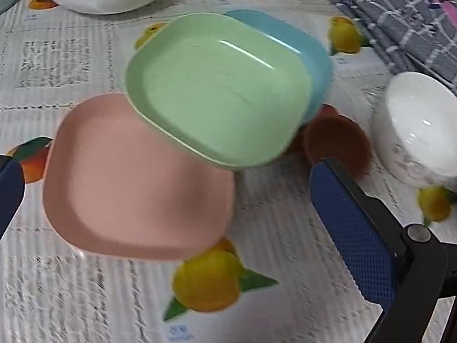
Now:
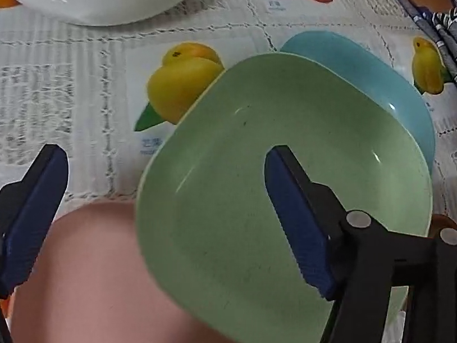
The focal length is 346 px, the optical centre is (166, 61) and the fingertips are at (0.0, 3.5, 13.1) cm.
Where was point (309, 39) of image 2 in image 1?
[237, 15]
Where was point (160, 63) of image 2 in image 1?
[143, 33]
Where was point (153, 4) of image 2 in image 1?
out of view
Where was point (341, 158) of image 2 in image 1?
[246, 67]
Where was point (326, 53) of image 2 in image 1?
[242, 17]
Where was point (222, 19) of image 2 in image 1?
[184, 10]
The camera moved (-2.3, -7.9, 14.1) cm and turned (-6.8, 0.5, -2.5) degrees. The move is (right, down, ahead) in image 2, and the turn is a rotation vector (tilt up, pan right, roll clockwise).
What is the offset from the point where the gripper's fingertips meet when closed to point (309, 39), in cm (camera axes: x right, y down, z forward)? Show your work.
Match in image 1: (237, 15)
Lens distortion: too large to triangulate
Estimated depth ~ 23.6 cm
Right of the camera ~ 10.4 cm
Down from the camera ~ -1.7 cm
From the fingertips = (right, down, depth) - fingertips = (10.4, -1.7, 23.6) - (0.0, 3.5, 13.1) = (10.4, -5.2, 10.5) cm
Between the fingers? no
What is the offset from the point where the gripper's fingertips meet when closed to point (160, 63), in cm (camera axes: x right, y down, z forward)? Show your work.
Match in image 1: (143, 33)
Lens distortion: small
Without the rotation = (143, 33) rotated by (6.8, -0.5, 2.5) degrees = (142, -10)
Shift in y = -10 - 63 = -73 px
Pixels from centre = -10 - 61 = -71 px
Depth = (focal length * move down - pixels from centre * move ahead) / shift = (346 * (-7.9) - (-71) * 14.1) / (-73) = (-2733.4 - (-1001.1)) / (-73) = -1732.3 / (-73) = 23.7 cm
Right of the camera = (x - centre x) * depth / focal length = (160 - 166) * 23.7 / 346 = -0.4 cm
Down from the camera = (y - centre y) * depth / focal length = (63 - 61) * 23.7 / 346 = 0.1 cm
From the fingertips = (right, down, depth) - fingertips = (-0.4, 0.1, 23.7) - (0.0, 3.5, 13.1) = (-0.4, -3.4, 10.6) cm
Between the fingers? no
